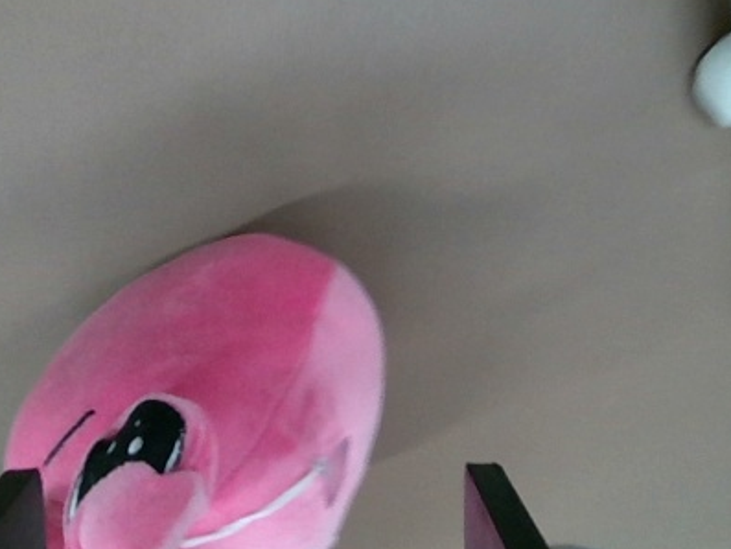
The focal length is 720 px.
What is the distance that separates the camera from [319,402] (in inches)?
10.73

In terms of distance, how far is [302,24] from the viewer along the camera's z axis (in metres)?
0.330

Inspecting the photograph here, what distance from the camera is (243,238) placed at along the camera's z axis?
1.117ft

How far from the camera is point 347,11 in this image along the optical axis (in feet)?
1.077

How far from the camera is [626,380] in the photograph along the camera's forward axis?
0.403 metres

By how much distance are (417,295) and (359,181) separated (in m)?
0.069

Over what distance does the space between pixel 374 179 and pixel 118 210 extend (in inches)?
5.27

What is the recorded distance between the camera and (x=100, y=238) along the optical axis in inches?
14.42

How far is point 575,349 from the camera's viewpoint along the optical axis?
1.298 ft

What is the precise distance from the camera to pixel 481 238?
371mm

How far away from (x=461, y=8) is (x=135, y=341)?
0.209 metres

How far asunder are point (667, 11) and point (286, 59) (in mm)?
178

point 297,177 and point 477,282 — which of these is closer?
point 297,177

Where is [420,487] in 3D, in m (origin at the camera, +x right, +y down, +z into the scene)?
(0.031, 0.122, 0.426)

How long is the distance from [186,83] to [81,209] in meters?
0.088

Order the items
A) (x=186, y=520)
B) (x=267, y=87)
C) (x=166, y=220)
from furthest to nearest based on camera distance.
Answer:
(x=166, y=220) → (x=267, y=87) → (x=186, y=520)

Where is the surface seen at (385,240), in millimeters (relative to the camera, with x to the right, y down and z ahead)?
(10, -18, 371)

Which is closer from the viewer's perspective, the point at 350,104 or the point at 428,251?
the point at 350,104

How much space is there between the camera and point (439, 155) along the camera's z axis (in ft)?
1.164

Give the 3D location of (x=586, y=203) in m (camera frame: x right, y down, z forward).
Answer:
(0.110, -0.036, 0.366)

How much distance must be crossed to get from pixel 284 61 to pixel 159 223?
4.19 inches

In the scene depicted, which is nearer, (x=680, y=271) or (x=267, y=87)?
(x=267, y=87)

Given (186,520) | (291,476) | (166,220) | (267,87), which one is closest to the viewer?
(186,520)
